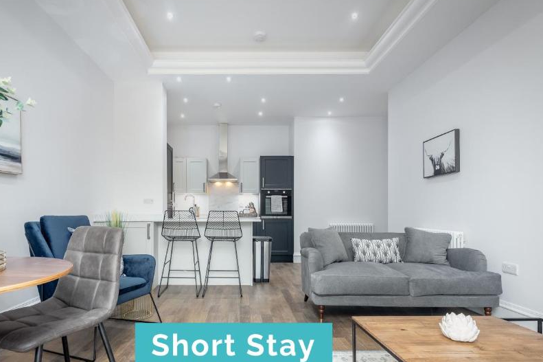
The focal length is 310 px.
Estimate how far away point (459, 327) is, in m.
1.567
